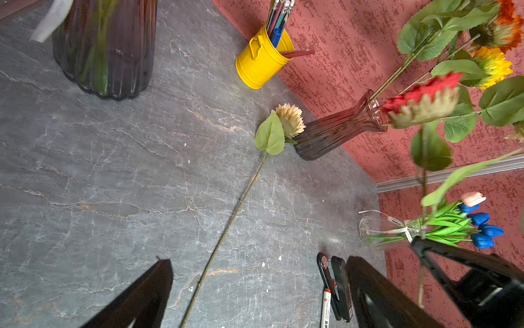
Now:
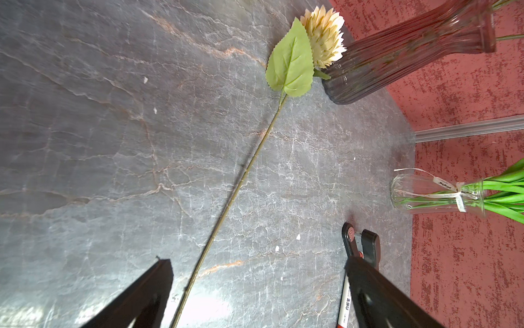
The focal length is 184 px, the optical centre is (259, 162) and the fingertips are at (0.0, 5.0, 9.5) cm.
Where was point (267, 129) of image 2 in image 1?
[255, 175]
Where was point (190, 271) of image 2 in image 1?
[202, 270]
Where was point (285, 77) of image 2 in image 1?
[267, 142]
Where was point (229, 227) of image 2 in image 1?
[229, 241]
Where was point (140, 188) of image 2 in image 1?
[176, 207]
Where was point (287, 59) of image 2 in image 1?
[268, 132]
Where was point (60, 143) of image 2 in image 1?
[140, 177]
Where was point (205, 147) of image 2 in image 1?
[215, 184]
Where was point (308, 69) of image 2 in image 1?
[281, 138]
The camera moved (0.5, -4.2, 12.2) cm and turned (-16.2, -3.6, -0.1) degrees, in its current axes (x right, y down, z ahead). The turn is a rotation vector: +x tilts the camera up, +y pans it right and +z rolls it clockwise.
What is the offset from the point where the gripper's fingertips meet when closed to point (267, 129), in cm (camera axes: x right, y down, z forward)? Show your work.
Same point in image 1: (255, 175)
Lens distortion: small
Without the rotation = (255, 175) rotated by (16.2, 3.6, 0.1) degrees = (267, 122)
Disparity in y = 122 - 129 = -7 px, too small to triangulate
Estimated depth: about 27.8 cm
Right of the camera: about 1.1 cm
Down from the camera: about -4.6 cm
Offset = (right, down, depth) - fingertips = (1.1, -4.6, 27.8) - (0.0, 5.0, 9.5) = (1.1, -9.6, 18.3) cm
Between the fingers? no
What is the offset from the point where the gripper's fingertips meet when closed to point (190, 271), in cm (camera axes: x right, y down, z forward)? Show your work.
Same point in image 1: (202, 270)
Lens distortion: small
Without the rotation = (202, 270) rotated by (16.2, 3.6, 0.1) degrees = (220, 207)
Disparity in y = 207 - 271 = -64 px
Pixels from centre = 207 - 162 = 45 px
Depth = (focal length * move down - pixels from centre * move ahead) / disparity = (184 * (-4.2) - 45 * 12.2) / (-64) = (-772.8 - 549) / (-64) = -1321.8 / (-64) = 20.7 cm
Right of the camera: about -7.7 cm
Down from the camera: about 11.5 cm
Offset = (right, down, depth) - fingertips = (-7.7, 11.5, 20.7) - (0.0, 5.0, 9.5) = (-7.7, 6.5, 11.2) cm
Between the fingers? no
